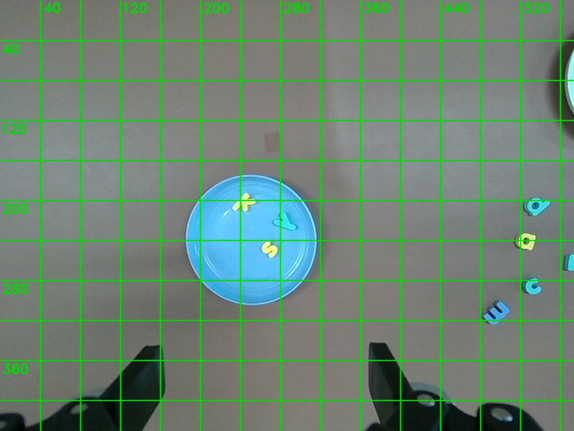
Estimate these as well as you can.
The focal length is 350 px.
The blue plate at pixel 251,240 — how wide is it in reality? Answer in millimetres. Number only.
198
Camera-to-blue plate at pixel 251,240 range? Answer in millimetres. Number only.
542
